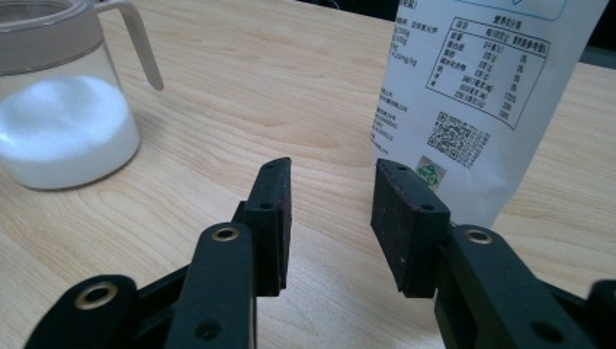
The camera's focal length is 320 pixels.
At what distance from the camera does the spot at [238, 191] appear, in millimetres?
200 millimetres.

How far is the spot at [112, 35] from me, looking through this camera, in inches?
15.0 inches.

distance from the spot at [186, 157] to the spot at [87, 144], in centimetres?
5.8 centimetres.

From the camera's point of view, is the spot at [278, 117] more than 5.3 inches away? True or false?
True.

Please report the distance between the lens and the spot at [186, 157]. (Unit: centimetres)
22.1 centimetres.

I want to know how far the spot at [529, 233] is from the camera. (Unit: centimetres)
18.8 centimetres.

